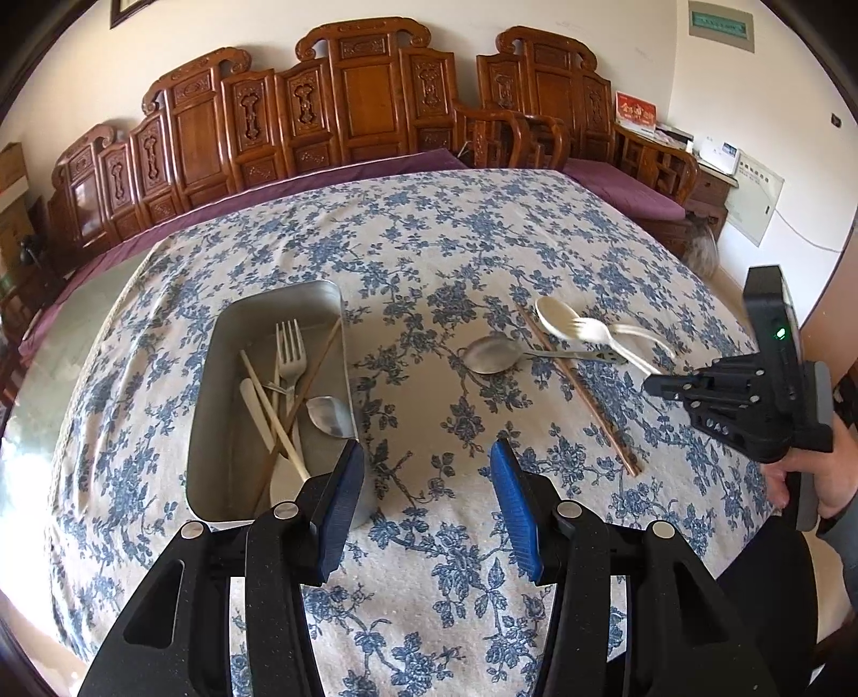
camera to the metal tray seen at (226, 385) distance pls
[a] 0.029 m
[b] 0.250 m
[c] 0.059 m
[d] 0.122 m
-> b
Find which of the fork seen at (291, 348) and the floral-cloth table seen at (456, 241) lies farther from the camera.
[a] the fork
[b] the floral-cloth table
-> b
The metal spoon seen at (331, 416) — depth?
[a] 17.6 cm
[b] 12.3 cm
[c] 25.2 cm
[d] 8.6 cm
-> c
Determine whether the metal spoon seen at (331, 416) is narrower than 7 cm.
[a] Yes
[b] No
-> a
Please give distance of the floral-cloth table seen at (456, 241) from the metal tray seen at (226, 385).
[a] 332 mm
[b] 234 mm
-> a
